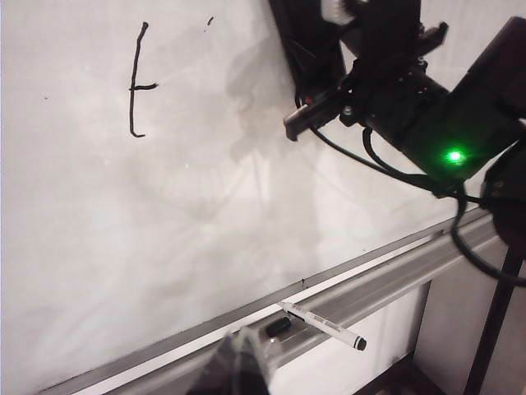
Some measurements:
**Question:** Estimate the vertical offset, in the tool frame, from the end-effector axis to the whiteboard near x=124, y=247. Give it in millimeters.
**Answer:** down 131 millimeters

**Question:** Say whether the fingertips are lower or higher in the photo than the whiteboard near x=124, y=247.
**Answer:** lower

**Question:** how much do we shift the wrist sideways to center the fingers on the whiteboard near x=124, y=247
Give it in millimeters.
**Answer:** left 129 millimeters

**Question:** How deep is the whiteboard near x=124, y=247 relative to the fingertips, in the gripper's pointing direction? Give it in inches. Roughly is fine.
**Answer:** 9 inches

